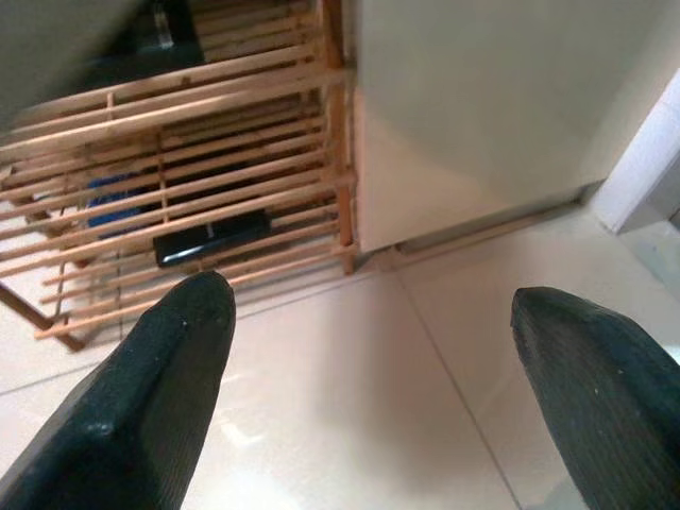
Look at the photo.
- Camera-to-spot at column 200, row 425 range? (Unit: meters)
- approx. 0.079 m
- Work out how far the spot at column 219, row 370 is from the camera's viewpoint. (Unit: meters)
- approx. 0.089 m
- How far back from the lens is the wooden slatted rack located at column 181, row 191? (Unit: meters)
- approx. 0.691 m
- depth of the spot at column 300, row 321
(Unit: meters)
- approx. 0.806 m
